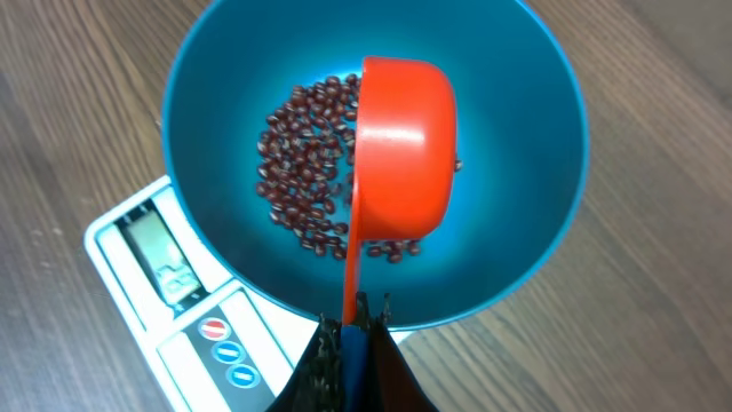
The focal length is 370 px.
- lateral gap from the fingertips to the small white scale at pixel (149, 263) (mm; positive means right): -120
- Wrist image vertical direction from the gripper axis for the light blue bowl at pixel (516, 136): up
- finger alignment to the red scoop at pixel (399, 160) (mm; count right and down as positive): 10, -39
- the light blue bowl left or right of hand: right
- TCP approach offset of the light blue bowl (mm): 106
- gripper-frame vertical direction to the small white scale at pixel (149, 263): down
